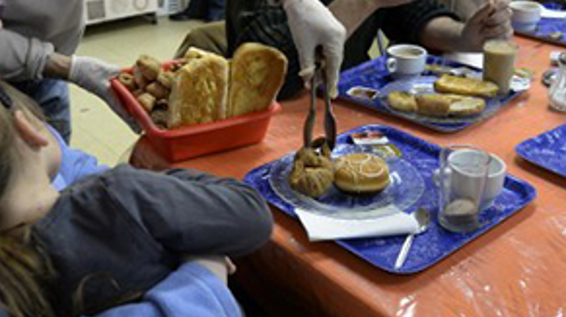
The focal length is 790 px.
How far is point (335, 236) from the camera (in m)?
0.910
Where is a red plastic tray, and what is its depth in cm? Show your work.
Pixel: (197, 133)
Endpoints: (119, 102), (263, 137)
Span in the image = √((263 − 119)² + (137 − 102)²) = 148 px
Physical span ≈ 20.9 cm
Distance from the camera = focal length × physical span ÷ span in the image = 790 × 20.9 ÷ 148 = 111.6 cm
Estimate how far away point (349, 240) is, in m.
0.916
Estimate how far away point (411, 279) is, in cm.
86.3
